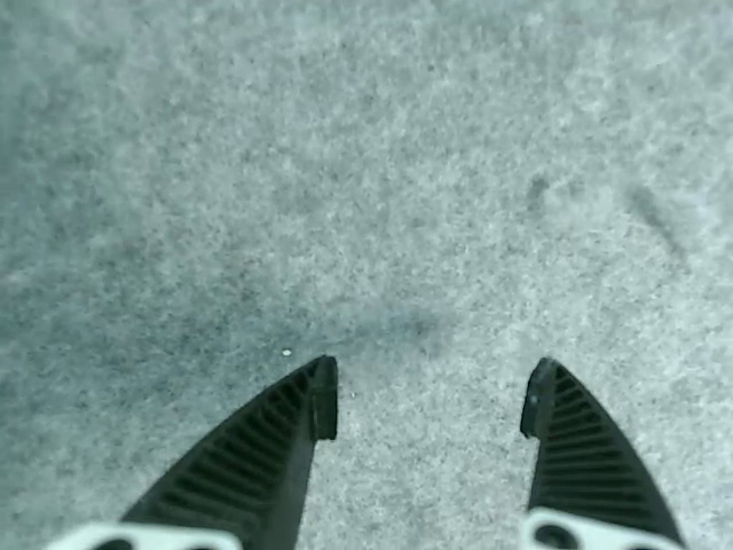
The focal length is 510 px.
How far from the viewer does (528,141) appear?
13.9cm

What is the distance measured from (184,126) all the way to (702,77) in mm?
137

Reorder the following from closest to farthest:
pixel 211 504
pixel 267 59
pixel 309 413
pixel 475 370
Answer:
1. pixel 211 504
2. pixel 309 413
3. pixel 267 59
4. pixel 475 370

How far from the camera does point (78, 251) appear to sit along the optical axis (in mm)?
138

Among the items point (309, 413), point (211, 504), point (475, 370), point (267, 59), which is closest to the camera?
point (211, 504)

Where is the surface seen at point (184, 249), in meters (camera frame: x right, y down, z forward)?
(-0.052, -0.007, 0.139)

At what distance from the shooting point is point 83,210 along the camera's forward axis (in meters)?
0.135

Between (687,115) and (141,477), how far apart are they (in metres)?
0.184

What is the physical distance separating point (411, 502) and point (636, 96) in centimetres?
13.1

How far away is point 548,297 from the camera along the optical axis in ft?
0.486

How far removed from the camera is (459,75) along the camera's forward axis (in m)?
0.135

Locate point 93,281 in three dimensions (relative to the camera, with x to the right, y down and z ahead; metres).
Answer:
(-0.077, 0.001, 0.140)

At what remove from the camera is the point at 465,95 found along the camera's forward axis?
136 millimetres

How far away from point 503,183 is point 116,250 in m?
0.106

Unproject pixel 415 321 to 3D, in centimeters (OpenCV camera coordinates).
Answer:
(1.0, 1.3, 14.7)

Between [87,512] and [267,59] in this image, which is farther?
[87,512]

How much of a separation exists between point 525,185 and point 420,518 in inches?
4.08

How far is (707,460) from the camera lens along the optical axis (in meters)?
0.160

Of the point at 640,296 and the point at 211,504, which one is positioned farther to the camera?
the point at 640,296

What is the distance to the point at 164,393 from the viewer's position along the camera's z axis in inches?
5.79

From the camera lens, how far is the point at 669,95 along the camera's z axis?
0.455 ft
